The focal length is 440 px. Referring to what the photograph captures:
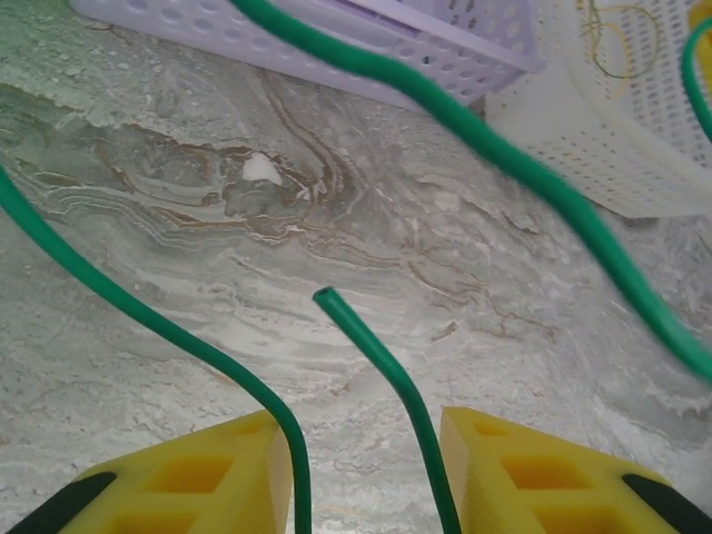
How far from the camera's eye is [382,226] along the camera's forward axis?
272 mm

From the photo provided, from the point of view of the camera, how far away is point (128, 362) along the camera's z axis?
0.19 meters

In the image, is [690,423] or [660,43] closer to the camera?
[690,423]

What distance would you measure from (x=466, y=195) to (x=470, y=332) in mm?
100

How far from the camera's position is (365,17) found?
0.20 m

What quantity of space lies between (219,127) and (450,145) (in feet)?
0.55

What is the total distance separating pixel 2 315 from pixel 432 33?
0.22 m

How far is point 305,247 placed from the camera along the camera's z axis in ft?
0.80

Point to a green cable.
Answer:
(501, 145)

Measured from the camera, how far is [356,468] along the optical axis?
227 mm

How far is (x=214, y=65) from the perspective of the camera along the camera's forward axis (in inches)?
9.47

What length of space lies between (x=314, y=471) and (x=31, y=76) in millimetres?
226

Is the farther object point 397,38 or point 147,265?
point 397,38

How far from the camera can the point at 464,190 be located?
0.32 m

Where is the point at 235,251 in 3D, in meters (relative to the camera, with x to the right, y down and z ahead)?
(-0.064, -0.008, 0.222)

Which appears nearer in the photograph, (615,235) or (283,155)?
(283,155)

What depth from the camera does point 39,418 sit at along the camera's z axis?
167 mm

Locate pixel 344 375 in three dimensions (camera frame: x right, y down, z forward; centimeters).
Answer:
(-0.9, 5.8, 23.6)
